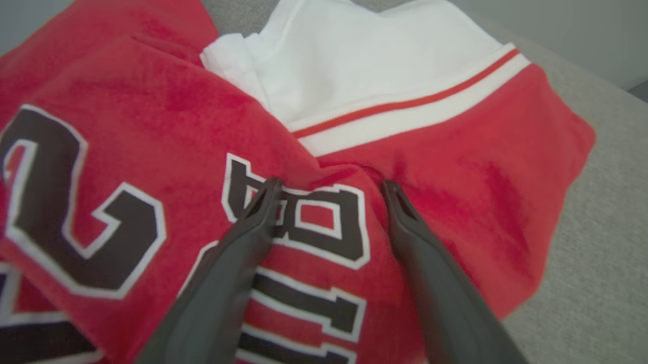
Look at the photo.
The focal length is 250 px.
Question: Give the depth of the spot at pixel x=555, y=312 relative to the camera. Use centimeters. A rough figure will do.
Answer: 10 cm

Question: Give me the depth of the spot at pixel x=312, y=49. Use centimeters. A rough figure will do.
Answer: 14 cm

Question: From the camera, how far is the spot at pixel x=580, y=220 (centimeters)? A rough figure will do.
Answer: 11 cm

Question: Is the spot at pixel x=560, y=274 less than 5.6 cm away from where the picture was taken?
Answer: no

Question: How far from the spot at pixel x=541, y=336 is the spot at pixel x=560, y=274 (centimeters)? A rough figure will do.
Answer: 3 cm

